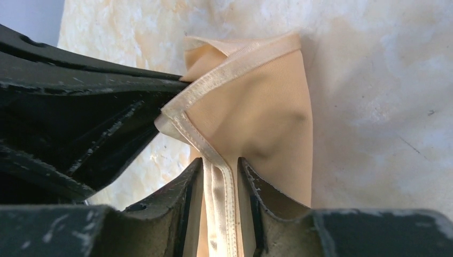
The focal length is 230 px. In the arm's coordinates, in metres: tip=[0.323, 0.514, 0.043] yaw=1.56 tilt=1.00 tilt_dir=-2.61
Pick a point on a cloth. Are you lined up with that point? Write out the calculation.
Cloth: pixel (240, 114)
Going straight down, the gripper lands at: (220, 161)
Gap right in the picture: about 0.022 m
Gap up in the picture: about 0.030 m
Picture right, in the arm's axes = (cos(yaw), sin(yaw)) = (cos(1.56), sin(1.56)) = (0.011, 1.000)
Picture up, in the arm's axes = (-sin(yaw), cos(yaw)) = (-1.000, 0.011)
Move = gap right * picture right + gap up * picture up = 0.022 * (0.011, 1.000) + 0.030 * (-1.000, 0.011) = (-0.030, 0.022) m
Target = tip + move = (0.323, 0.514) + (-0.030, 0.022) = (0.293, 0.536) m
Length of the move = sqrt((-0.030)^2 + 0.022^2) = 0.037 m
Lined up (within 0.02 m)? 0.037 >= 0.02, so no
